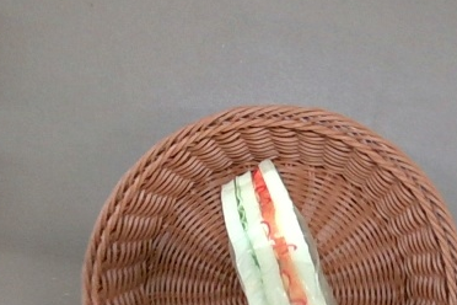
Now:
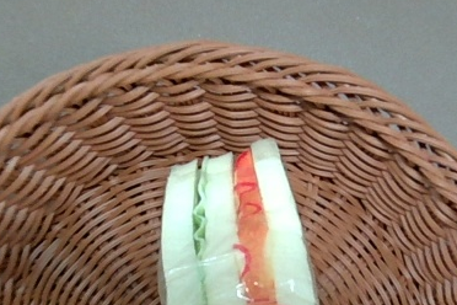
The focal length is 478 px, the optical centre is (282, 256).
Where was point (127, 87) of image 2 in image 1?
[198, 141]
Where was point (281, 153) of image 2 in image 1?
[289, 156]
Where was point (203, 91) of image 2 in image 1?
[239, 133]
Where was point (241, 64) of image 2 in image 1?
[259, 116]
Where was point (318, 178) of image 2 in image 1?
[314, 167]
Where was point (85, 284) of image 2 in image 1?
[188, 255]
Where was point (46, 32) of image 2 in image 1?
[134, 109]
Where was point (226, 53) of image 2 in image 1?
[250, 111]
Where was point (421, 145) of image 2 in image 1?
[368, 141]
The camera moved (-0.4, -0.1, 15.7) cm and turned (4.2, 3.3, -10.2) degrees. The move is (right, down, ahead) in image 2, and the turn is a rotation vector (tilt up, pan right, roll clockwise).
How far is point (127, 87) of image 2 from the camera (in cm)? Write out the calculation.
Same point in image 1: (198, 141)
Lens distortion: small
Without the rotation = (198, 141) rotated by (-4.2, -3.3, 10.2) degrees = (190, 161)
Disparity in y = 161 - 87 = 74 px
Pixels from centre = 161 - 256 = -95 px
Depth = (focal length × move down - pixels from centre × move ahead) / disparity = (478 × (-0.1) - (-95) × 15.7) / 74 = (-47.8 - (-1491.5)) / 74 = 1443.7 / 74 = 19.5 cm
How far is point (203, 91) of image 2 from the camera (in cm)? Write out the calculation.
Same point in image 1: (239, 133)
Lens distortion: small
Without the rotation = (239, 133) rotated by (-4.2, -3.3, 10.2) degrees = (231, 161)
Disparity in y = 161 - 91 = 70 px
Pixels from centre = 161 - 256 = -95 px
Depth = (focal length × move down - pixels from centre × move ahead) / disparity = (478 × (-0.1) - (-95) × 15.7) / 70 = (-47.8 - (-1491.5)) / 70 = 1443.7 / 70 = 20.6 cm
